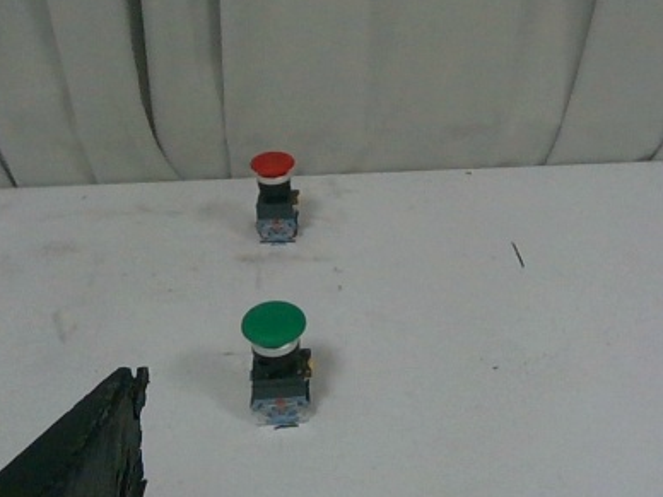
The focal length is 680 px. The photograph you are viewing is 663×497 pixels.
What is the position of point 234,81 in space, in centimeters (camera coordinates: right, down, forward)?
(-9.1, -15.8, 63.5)

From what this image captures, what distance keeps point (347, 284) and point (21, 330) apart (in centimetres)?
25.7

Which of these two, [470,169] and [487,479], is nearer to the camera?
[487,479]

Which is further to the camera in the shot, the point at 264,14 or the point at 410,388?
the point at 264,14

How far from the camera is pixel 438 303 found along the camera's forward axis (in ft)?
1.77

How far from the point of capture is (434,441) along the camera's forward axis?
42.5cm

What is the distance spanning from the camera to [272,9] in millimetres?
593

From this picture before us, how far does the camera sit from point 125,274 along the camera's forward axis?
584 mm

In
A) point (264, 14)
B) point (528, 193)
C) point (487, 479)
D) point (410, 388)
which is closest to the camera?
point (487, 479)

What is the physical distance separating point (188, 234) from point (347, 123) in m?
0.19

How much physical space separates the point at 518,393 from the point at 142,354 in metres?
0.27

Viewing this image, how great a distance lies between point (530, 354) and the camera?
1.595 ft

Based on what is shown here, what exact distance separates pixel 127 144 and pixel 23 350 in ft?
0.82

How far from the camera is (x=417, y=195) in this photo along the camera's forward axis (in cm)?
67.8

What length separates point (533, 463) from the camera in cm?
40.9

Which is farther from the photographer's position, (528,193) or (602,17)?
(528,193)

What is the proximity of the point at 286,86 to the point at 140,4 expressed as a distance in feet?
0.49

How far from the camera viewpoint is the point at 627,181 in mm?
688

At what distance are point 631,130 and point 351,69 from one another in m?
0.30

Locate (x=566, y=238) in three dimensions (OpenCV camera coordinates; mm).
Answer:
(210, -9, 606)

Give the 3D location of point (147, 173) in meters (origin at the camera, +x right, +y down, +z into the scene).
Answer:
(-0.192, -0.079, 0.711)

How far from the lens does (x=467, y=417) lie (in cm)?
44.0

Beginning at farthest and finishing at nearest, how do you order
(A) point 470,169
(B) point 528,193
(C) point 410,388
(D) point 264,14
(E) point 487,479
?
(A) point 470,169
(B) point 528,193
(D) point 264,14
(C) point 410,388
(E) point 487,479
